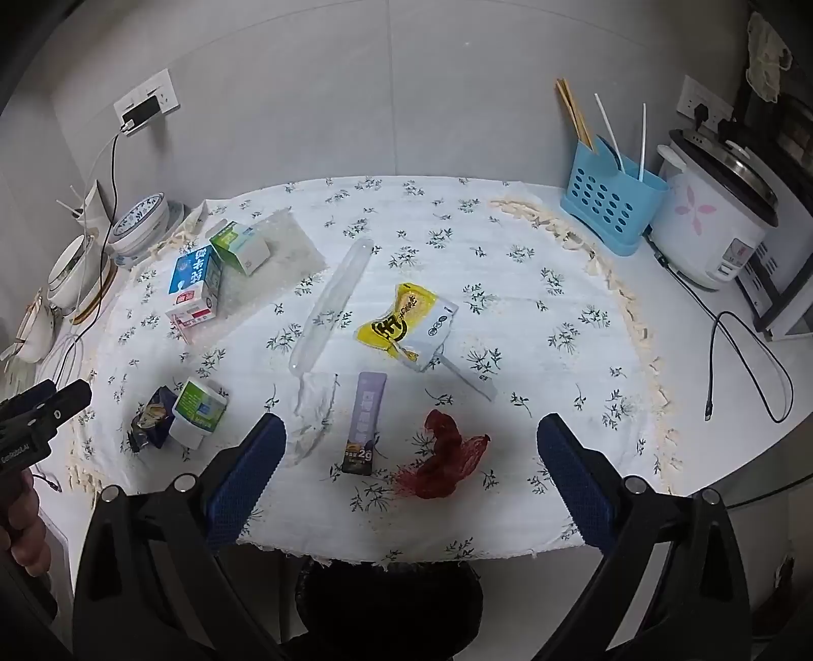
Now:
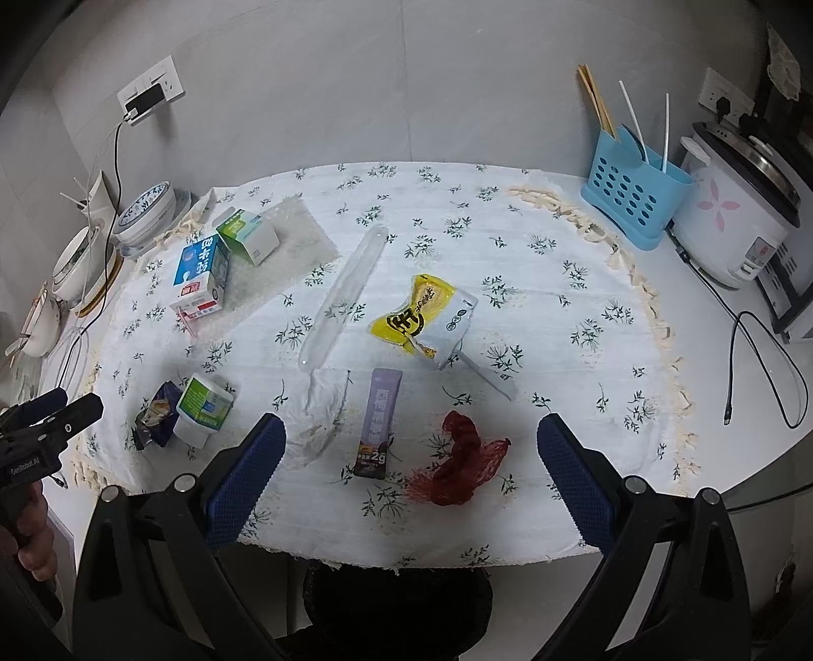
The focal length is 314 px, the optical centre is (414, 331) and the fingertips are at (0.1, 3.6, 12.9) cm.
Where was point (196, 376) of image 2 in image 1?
[192, 380]
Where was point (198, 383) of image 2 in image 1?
[194, 386]
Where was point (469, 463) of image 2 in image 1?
[451, 460]
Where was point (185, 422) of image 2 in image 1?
[181, 424]
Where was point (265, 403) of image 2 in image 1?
[257, 406]
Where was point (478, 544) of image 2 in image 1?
[463, 537]
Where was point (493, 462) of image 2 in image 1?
[474, 458]
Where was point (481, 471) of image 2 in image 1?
[462, 466]
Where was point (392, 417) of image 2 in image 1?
[377, 417]
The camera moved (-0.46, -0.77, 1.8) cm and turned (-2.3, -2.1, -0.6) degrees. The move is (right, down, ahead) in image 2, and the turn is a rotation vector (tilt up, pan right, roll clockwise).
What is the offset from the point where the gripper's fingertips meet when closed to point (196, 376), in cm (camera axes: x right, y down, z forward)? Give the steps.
Same point in image 1: (192, 380)
Lens distortion: too large to triangulate
Estimated depth ≈ 25.6 cm
Right of the camera ≈ -21.7 cm
Down from the camera ≈ 4.5 cm
From the fingertips = (right, down, depth) - fingertips = (-21.7, 4.5, 25.6) - (0.1, 3.6, 12.9) = (-21.8, 0.9, 12.7) cm
Would closing now pinch that exact spot? no
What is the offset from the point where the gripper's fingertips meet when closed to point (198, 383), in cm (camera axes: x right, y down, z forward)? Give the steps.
Same point in image 1: (194, 386)
Lens distortion: too large to triangulate
Estimated depth ≈ 24.8 cm
Right of the camera ≈ -20.8 cm
Down from the camera ≈ 5.0 cm
From the fingertips = (right, down, depth) - fingertips = (-20.8, 5.0, 24.8) - (0.1, 3.6, 12.9) = (-20.9, 1.4, 11.9) cm
Would closing now pinch that exact spot? no
